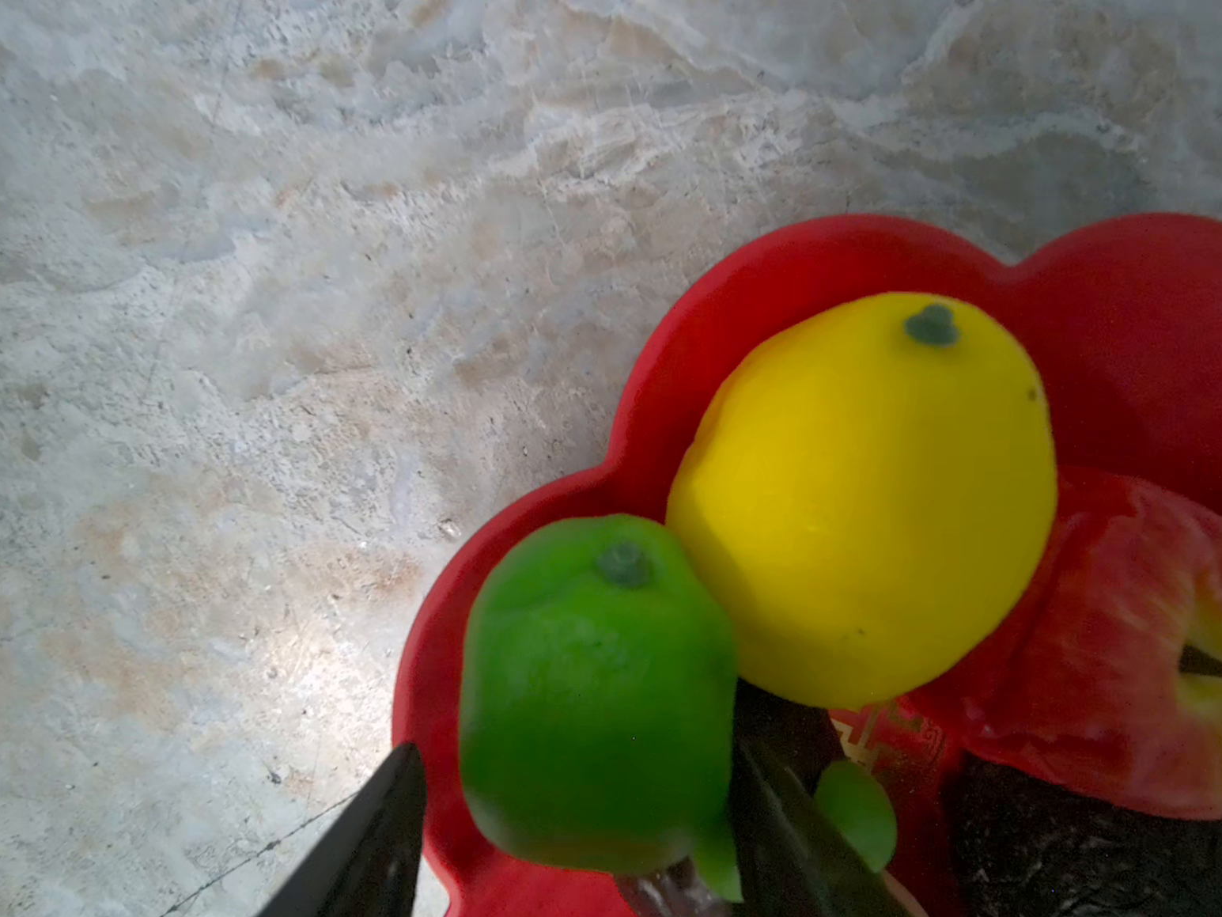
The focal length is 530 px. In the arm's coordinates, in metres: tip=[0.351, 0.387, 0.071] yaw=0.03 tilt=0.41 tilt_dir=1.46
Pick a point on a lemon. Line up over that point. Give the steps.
Lemon: at (863, 502)
Where the gripper would land: (570, 772)
Offset right in the picture: about 0.040 m
Offset up in the picture: about 0.047 m
Picture right, in the arm's axes = (cos(yaw), sin(yaw)) = (cos(0.03), sin(0.03)) = (1.000, 0.030)
Picture up, in the arm's axes = (-sin(yaw), cos(yaw)) = (-0.030, 1.000)
Move = offset right * picture right + offset up * picture up = 0.040 * (1.000, 0.030) + 0.047 * (-0.030, 1.000) = (0.039, 0.048) m
New position = tip + move = (0.351, 0.387) + (0.039, 0.048) = (0.390, 0.435) m
Distance to move = sqrt(0.039^2 + 0.048^2) = 0.062 m
Lined up to begin with (within 0.02 m)? 0.062 >= 0.02, so no
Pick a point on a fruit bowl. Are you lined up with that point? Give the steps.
Fruit bowl: at (1158, 311)
Where the gripper would land: (570, 772)
Offset right in the picture: about 0.124 m
Offset up in the picture: about 0.078 m
Picture right, in the arm's axes = (cos(yaw), sin(yaw)) = (cos(0.03), sin(0.03)) = (1.000, 0.030)
Picture up, in the arm's axes = (-sin(yaw), cos(yaw)) = (-0.030, 1.000)
Move = offset right * picture right + offset up * picture up = 0.124 * (1.000, 0.030) + 0.078 * (-0.030, 1.000) = (0.122, 0.082) m
New position = tip + move = (0.351, 0.387) + (0.122, 0.082) = (0.473, 0.469) m
Distance to move = sqrt(0.122^2 + 0.082^2) = 0.147 m
Lined up (within 0.02 m)? 0.147 >= 0.02, so no
